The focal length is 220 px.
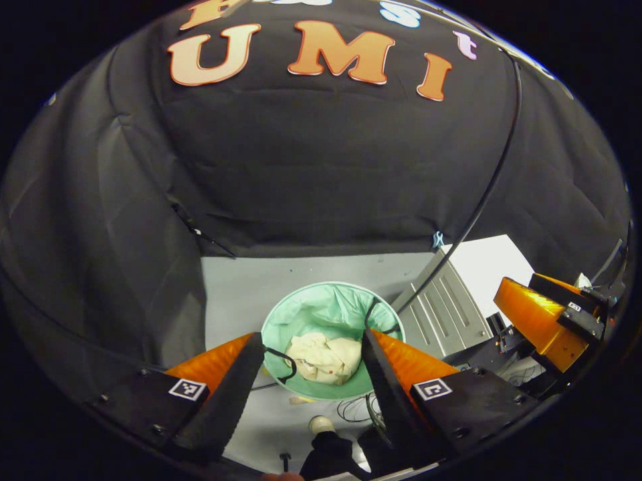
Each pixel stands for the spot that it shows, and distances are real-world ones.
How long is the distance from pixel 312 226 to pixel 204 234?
0.561 metres

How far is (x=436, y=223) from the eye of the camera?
3.257 ft

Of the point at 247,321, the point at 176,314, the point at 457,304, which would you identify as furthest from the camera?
the point at 247,321

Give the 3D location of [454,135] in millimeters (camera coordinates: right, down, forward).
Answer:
(513, -450, 603)

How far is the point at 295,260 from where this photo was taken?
1.283 meters

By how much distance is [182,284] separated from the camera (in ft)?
2.831

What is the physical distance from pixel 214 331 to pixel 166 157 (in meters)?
0.997

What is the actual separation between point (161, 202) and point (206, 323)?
0.759 m

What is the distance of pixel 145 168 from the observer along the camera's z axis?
1.919 ft

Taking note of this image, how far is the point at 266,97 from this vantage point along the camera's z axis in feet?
1.708

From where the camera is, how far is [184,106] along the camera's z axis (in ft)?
1.587

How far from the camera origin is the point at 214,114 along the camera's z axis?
54.1 cm

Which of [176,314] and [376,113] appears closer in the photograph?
[376,113]

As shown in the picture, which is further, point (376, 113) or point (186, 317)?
point (186, 317)

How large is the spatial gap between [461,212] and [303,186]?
2.610 ft

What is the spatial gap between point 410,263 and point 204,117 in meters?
1.373

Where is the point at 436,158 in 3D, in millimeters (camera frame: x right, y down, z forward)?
(458, -366, 700)

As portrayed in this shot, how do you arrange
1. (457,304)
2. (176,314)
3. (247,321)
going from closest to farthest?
(457,304) → (176,314) → (247,321)

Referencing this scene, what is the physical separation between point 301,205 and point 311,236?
0.229 metres

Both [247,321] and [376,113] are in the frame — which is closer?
[376,113]

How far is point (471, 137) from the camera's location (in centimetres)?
59.3

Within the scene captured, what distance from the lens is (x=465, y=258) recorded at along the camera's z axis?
58.5 cm

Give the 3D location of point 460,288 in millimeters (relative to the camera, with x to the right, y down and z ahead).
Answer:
(438, 170, 552)
